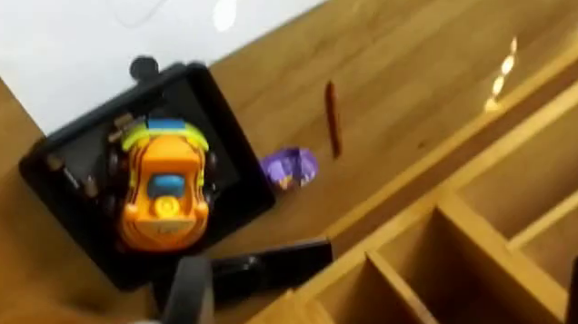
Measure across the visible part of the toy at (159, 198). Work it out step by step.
True span ≈ 11.6 cm
Edge pixels: (159, 119), (159, 251)
Span in the image = 251 − 119 = 132 px
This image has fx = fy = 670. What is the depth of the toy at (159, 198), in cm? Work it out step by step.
Depth = focal length × true span ÷ span in the image = 670 × 11.6 ÷ 132 = 58.9 cm
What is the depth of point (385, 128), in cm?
70.3
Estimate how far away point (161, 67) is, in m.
0.574
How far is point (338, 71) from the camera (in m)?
0.644
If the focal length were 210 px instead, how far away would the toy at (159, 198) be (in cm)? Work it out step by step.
Depth = focal length × true span ÷ span in the image = 210 × 11.6 ÷ 132 = 18.5 cm
